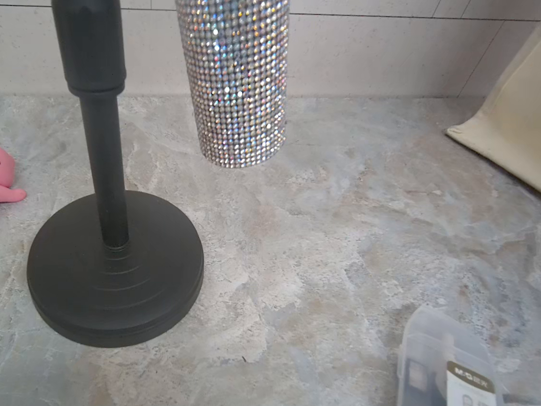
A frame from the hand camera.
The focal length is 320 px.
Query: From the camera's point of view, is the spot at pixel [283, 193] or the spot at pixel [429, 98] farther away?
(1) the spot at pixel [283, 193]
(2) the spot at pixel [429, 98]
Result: (2) the spot at pixel [429, 98]
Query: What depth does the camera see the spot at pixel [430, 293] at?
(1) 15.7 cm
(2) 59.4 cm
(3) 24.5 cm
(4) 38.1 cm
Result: (3) 24.5 cm
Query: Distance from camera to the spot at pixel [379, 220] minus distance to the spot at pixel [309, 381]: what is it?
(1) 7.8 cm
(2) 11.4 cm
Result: (2) 11.4 cm
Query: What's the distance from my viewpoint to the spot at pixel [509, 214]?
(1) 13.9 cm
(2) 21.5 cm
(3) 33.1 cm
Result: (3) 33.1 cm
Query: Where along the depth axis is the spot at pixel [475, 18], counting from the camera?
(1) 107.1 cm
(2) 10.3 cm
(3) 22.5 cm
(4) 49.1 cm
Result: (4) 49.1 cm
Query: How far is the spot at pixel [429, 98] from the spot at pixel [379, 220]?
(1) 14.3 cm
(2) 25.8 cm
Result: (2) 25.8 cm
